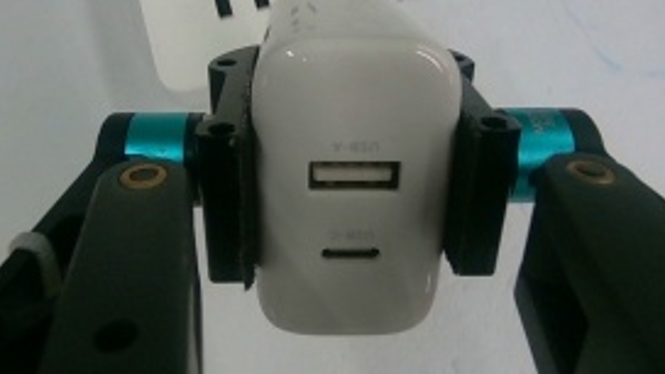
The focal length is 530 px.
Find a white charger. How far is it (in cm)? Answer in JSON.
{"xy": [355, 89], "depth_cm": 8.1}
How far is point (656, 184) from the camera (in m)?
0.22
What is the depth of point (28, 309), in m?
0.06
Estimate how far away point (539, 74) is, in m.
0.23
